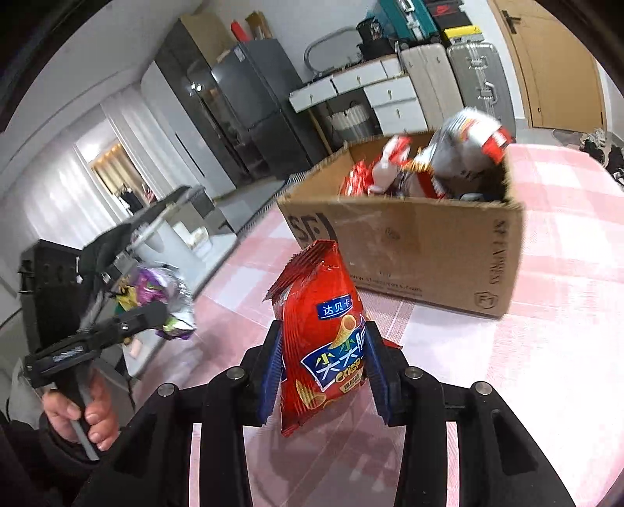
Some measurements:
From where this photo was taken, how far away is the spot at 176,309? A rough figure will do.
-> 0.2 m
What is the distance between the spot at 234,115 and the spot at 458,94, measured point to point?
A: 5.2 m
B: 3.2 m
C: 2.0 m
-> C
distance camera the spot at 239,134
A: 0.4 m
B: 1.2 m
C: 2.1 m
D: 0.7 m
-> C
What distance is the spot at 234,115 from the camera at?
A: 3.0 m
B: 1.9 m
-> B
Range to the spot at 458,94?
A: 2.0 m
B: 1.1 m
C: 0.6 m
-> B
How much distance separates the camera from the spot at 394,82?
A: 1.2 m
B: 0.7 m
-> A
Which is closest to the camera between the spot at 431,349 and the spot at 169,125?
A: the spot at 431,349
B: the spot at 169,125
-> A
